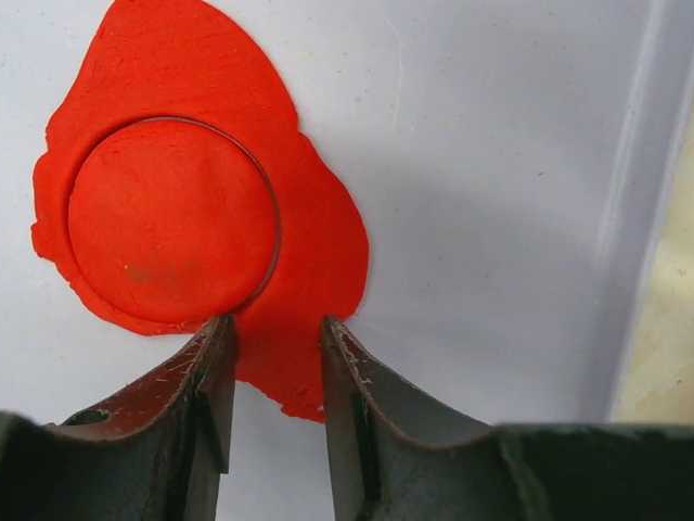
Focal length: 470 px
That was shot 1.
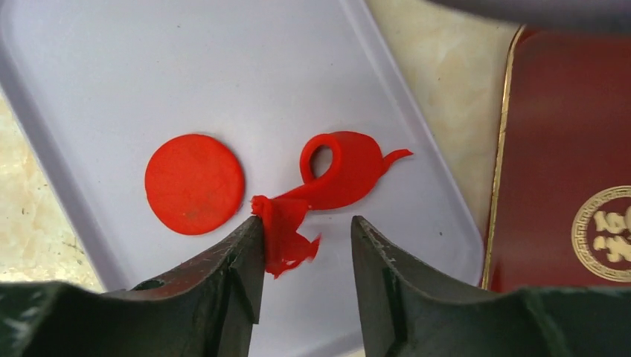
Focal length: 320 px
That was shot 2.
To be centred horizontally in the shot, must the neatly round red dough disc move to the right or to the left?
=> Right
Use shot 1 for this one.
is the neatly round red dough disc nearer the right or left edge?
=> Left
